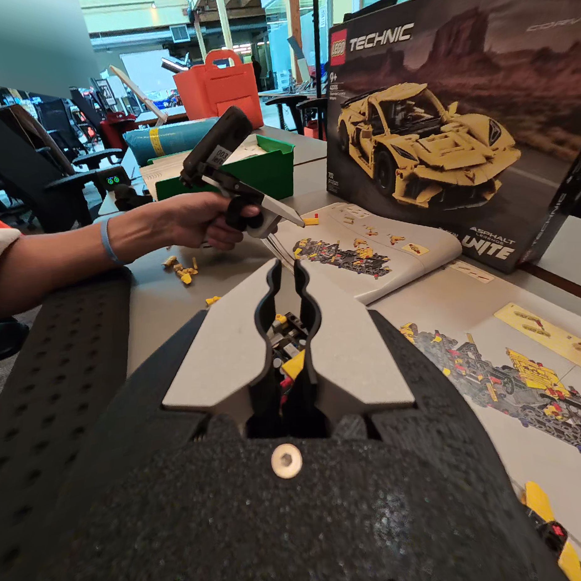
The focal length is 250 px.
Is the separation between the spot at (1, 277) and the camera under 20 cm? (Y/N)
N.
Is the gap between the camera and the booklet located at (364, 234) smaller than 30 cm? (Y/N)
N.
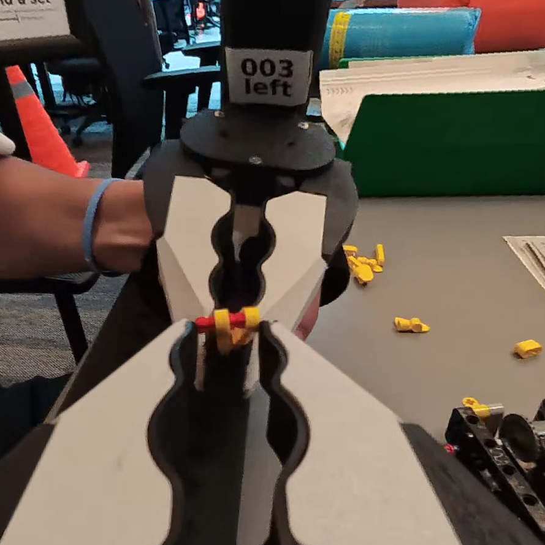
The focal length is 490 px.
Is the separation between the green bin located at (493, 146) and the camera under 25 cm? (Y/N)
N.
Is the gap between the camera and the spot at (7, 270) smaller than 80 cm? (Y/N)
Y.
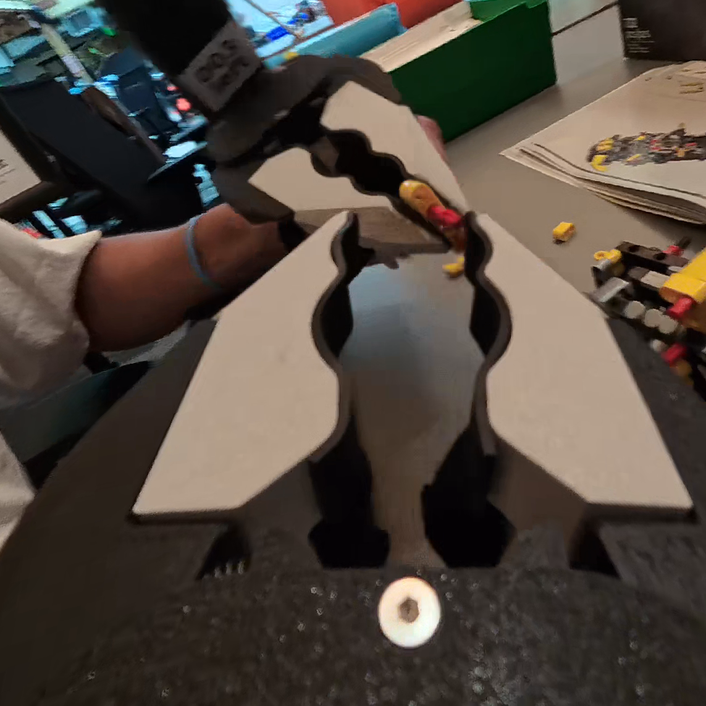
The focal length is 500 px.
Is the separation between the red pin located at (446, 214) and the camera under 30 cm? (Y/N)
Y.
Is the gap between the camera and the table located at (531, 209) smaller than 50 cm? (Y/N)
Y.
